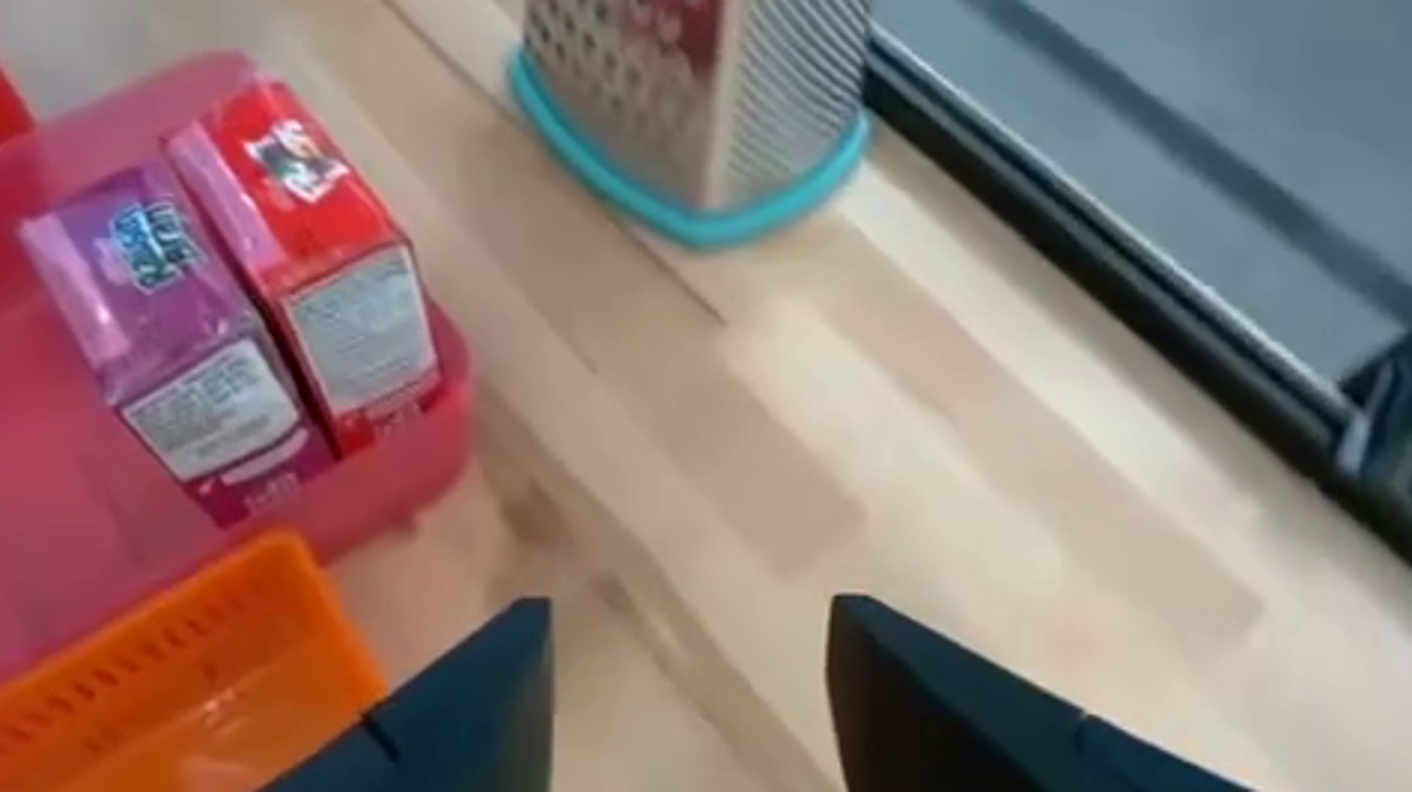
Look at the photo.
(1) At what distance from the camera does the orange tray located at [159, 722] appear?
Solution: Approx. 31.4 cm.
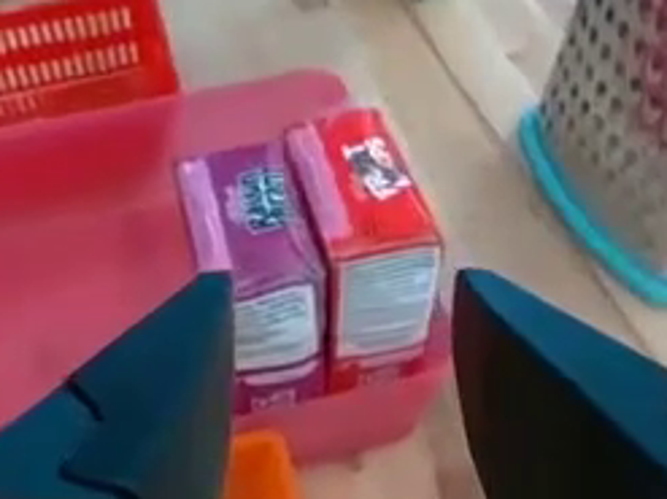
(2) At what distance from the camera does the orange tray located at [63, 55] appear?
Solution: Approx. 54.2 cm.
